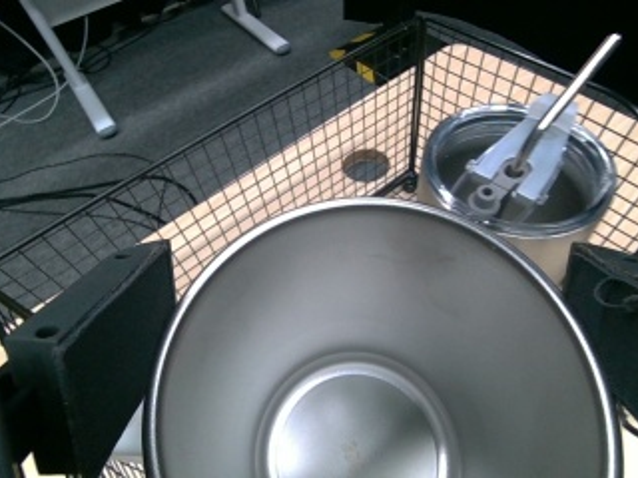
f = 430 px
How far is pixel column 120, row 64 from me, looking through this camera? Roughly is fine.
185cm.
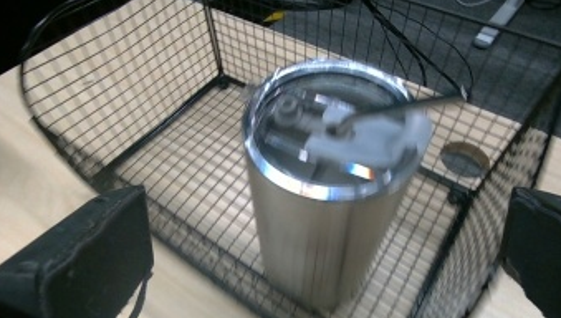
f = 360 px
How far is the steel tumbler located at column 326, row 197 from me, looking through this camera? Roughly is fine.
15cm.
